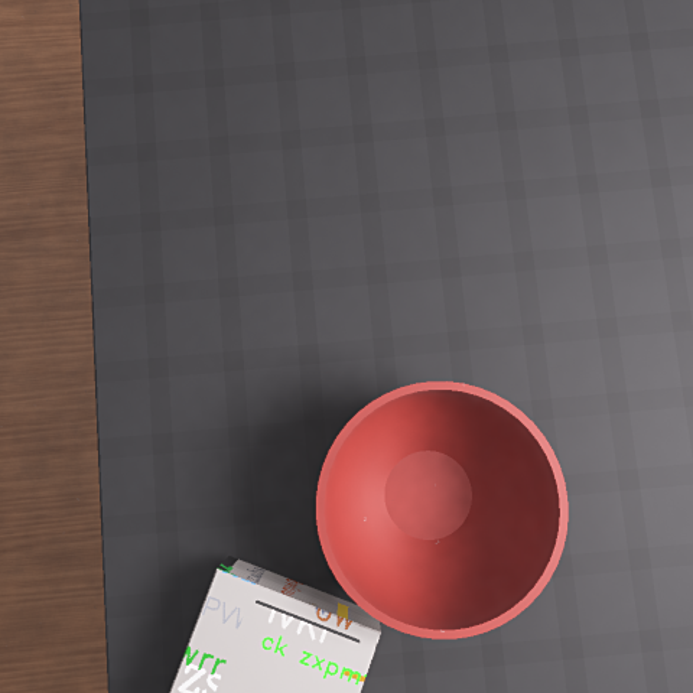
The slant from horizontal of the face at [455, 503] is 0°.
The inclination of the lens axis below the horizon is 83°.
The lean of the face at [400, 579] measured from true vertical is 37°.
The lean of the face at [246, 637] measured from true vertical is 90°.
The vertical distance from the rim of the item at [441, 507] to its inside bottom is 6.1 centimeters.
